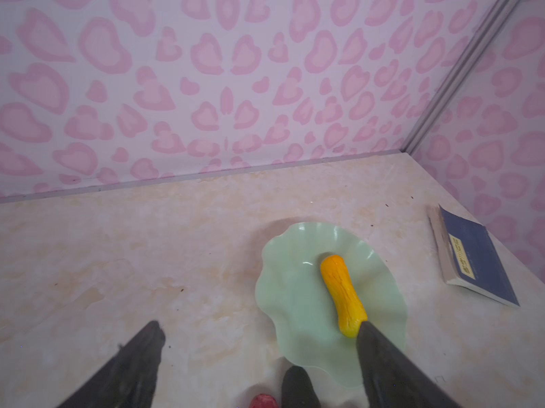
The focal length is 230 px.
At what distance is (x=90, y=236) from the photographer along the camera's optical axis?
1.310 feet

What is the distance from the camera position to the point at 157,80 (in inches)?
15.72

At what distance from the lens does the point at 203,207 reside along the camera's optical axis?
48.2 centimetres

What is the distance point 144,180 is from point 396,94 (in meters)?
0.672

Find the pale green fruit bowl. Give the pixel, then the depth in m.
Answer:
(295, 293), 0.394 m

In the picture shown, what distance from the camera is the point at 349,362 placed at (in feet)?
1.014

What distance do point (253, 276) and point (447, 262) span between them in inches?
15.24

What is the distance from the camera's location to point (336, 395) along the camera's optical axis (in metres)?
0.320

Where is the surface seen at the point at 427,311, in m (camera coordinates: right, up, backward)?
(0.271, -0.177, -0.422)

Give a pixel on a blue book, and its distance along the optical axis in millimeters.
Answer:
[476, 260], 492 millimeters

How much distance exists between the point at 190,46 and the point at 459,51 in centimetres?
64.4

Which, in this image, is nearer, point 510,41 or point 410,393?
point 410,393

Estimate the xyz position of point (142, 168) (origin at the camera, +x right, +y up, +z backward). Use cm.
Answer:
(-29.8, 7.6, -50.6)

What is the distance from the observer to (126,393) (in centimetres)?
6.9

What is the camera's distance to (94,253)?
380 millimetres

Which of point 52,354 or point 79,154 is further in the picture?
point 79,154

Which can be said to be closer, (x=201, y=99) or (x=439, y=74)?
(x=201, y=99)

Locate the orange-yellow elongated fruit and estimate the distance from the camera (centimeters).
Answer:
(344,293), 36.2 centimeters

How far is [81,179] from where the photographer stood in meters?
0.471

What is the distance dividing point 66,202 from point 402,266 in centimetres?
68.3
